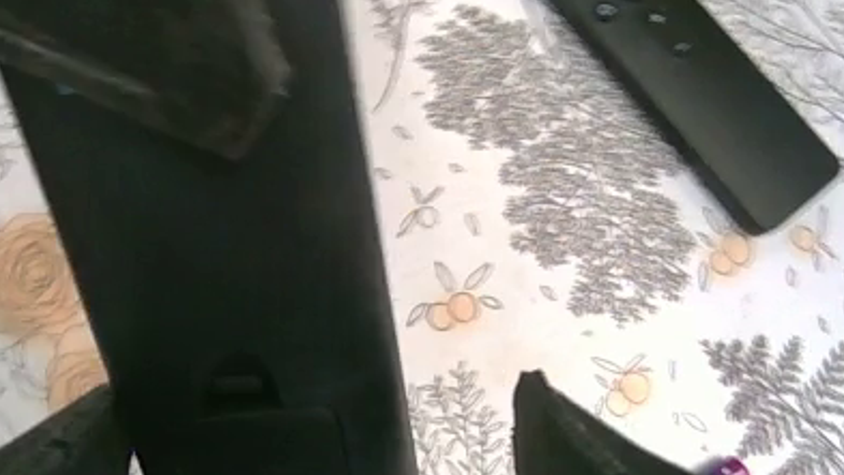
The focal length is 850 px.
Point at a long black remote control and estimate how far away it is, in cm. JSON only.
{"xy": [714, 106], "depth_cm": 27.3}
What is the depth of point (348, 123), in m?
0.110
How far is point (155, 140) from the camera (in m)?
0.106
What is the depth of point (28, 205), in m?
0.265
